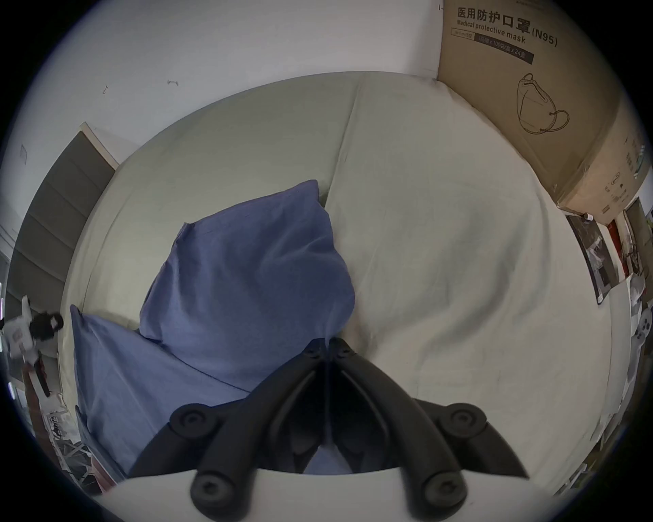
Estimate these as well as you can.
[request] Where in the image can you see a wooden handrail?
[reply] I can't spot any wooden handrail.
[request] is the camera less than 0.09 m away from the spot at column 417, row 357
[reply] Nope
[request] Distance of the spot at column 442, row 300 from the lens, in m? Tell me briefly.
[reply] Approximately 0.139 m.
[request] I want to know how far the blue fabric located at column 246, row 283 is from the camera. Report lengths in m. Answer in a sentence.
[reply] It's roughly 0.149 m from the lens.
